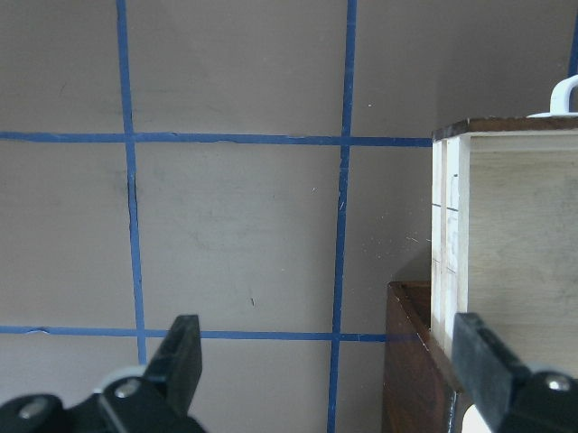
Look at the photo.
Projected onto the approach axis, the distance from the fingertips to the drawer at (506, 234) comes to 214 mm.
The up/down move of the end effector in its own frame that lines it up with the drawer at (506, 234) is 22 mm down.
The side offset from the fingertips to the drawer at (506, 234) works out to 168 mm right.
